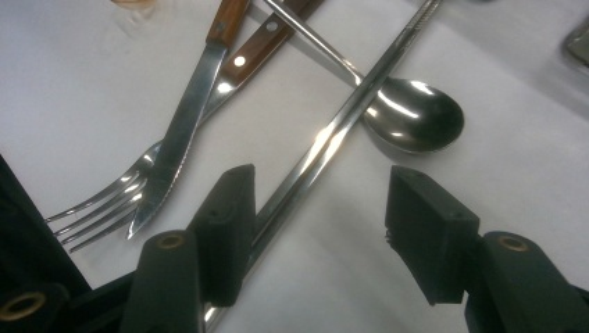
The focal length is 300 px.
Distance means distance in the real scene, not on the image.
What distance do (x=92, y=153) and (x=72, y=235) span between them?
43 millimetres

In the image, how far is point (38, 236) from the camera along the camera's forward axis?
148 millimetres

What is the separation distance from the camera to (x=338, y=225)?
13.7cm

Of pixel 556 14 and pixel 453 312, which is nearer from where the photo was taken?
pixel 453 312

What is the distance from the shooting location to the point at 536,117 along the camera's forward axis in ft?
0.470

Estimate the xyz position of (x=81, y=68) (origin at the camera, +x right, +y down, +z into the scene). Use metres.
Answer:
(-0.126, -0.058, 0.177)

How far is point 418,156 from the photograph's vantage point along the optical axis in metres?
0.143

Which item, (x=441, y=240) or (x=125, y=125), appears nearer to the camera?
(x=441, y=240)

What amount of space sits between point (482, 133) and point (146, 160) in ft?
0.541

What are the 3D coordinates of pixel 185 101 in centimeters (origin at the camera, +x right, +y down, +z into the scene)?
(-5.6, -3.3, 15.4)

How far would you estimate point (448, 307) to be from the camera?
12.3cm

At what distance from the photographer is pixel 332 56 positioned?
16.2 cm

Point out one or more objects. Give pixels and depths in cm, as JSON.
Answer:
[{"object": "long metal rod", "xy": [334, 132], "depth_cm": 14.9}]

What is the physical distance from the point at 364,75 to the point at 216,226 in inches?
4.80

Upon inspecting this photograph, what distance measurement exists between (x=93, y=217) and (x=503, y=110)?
0.207 metres

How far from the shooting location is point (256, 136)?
0.503 feet

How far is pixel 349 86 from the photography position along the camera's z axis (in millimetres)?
157

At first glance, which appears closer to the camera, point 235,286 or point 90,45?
point 235,286
